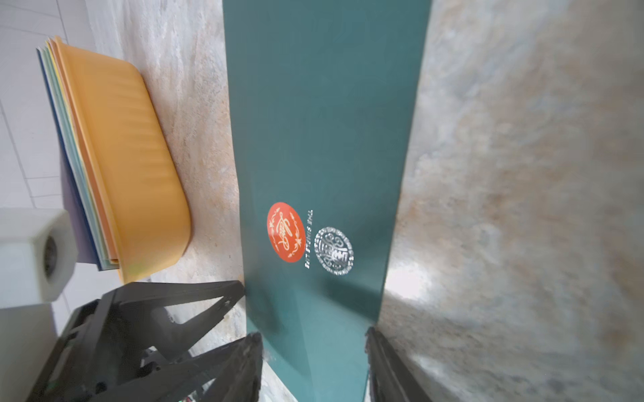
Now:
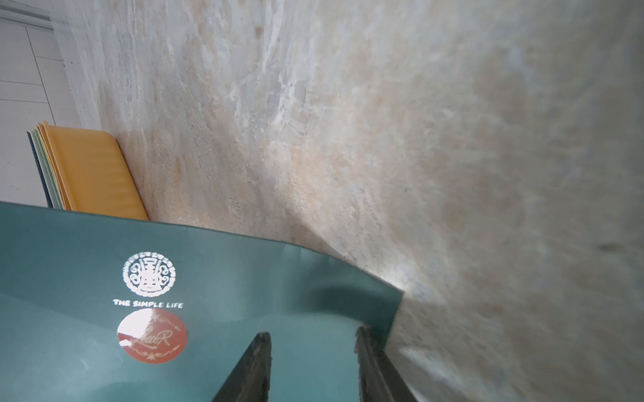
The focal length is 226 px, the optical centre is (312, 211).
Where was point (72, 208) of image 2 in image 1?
[88, 147]
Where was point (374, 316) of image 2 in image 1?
moved
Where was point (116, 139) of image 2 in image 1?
[141, 72]
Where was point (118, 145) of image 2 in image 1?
[143, 81]
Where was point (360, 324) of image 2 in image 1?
moved
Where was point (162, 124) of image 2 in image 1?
[210, 31]
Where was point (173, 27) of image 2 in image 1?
out of view
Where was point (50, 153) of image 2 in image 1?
[63, 76]
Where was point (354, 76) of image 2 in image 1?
out of view
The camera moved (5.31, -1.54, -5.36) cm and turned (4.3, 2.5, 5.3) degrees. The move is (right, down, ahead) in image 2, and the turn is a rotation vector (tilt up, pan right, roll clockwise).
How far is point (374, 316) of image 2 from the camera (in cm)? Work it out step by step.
Same point in image 1: it moved, so can't triangulate
Estimated depth ≈ 8.9 cm
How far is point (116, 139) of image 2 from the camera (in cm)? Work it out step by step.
Same point in image 1: (141, 72)
Lens distortion: small, but non-square pixels can throw off triangulation
Estimated depth ≈ 32.5 cm
